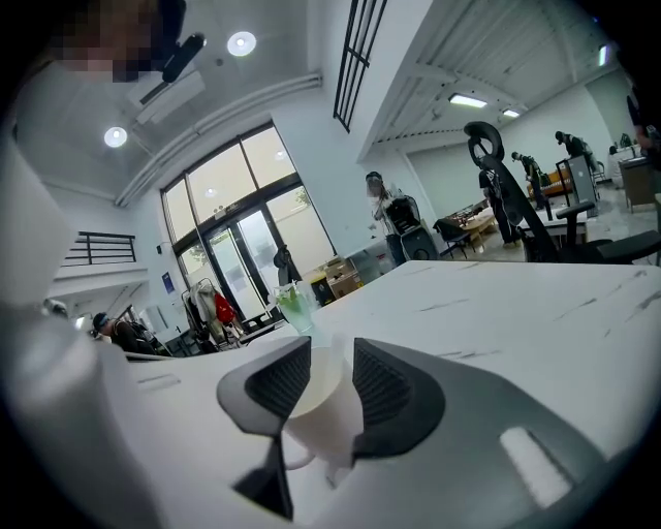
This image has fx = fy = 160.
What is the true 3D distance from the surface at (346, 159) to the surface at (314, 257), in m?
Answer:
2.12 metres
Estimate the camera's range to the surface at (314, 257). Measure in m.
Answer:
3.18 metres
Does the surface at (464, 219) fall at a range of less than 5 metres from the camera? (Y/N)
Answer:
Y
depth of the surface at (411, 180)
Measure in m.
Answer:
2.90 metres
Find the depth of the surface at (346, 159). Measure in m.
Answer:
2.80 metres
